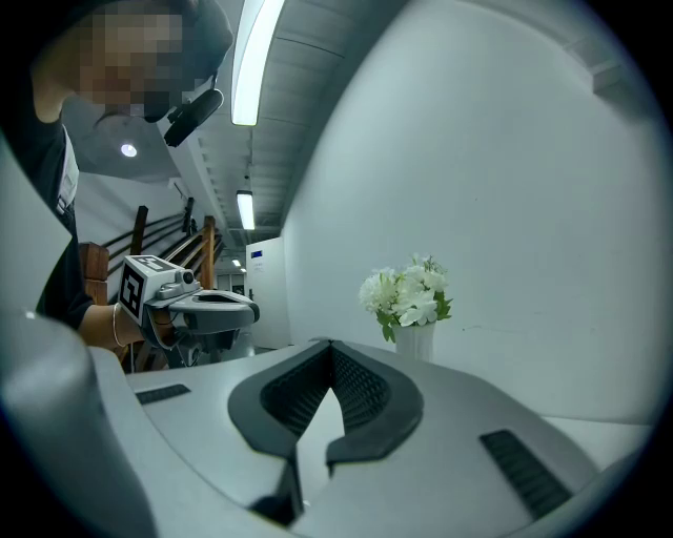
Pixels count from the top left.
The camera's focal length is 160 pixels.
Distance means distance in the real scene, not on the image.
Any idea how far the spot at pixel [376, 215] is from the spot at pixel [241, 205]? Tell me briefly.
About 201.1 centimeters.
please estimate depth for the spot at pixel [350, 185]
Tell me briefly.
About 66.8 centimeters.
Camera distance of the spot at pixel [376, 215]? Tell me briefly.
I'd estimate 53.0 centimeters.
